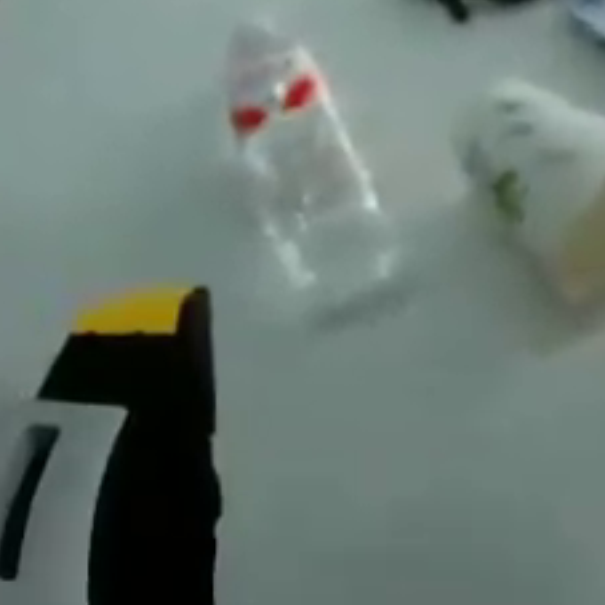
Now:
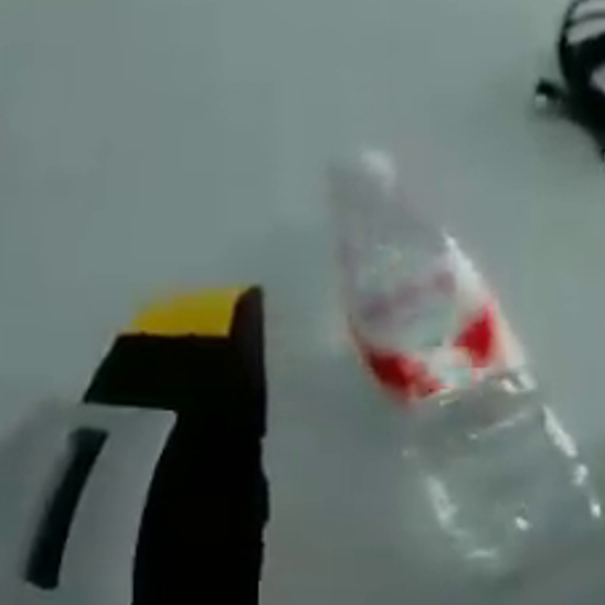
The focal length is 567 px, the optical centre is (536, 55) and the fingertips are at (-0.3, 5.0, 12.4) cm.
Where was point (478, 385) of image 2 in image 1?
[300, 126]
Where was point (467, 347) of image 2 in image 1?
[291, 97]
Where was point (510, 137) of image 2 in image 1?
[381, 17]
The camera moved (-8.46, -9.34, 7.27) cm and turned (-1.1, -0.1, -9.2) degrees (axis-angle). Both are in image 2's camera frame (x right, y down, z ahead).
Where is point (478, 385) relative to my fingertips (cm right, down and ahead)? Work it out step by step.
Same point in image 1: (300, 126)
Lens distortion: too large to triangulate
Depth ≈ 14.9 cm
Right of the camera ≈ -1.7 cm
Down from the camera ≈ 9.9 cm
Offset = (right, down, depth) − fingertips = (-1.7, 9.9, 14.9) − (-0.3, 5.0, 12.4) = (-1.4, 4.9, 2.5) cm
If I closed now, would that point be between the fingertips? no
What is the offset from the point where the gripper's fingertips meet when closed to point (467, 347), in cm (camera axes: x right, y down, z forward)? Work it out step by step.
Same point in image 1: (291, 97)
Lens distortion: too large to triangulate
Depth ≈ 15.7 cm
Right of the camera ≈ -2.1 cm
Down from the camera ≈ 9.0 cm
Offset = (right, down, depth) − fingertips = (-2.1, 9.0, 15.7) − (-0.3, 5.0, 12.4) = (-1.8, 4.0, 3.3) cm
If I closed now, would that point be between the fingertips? no
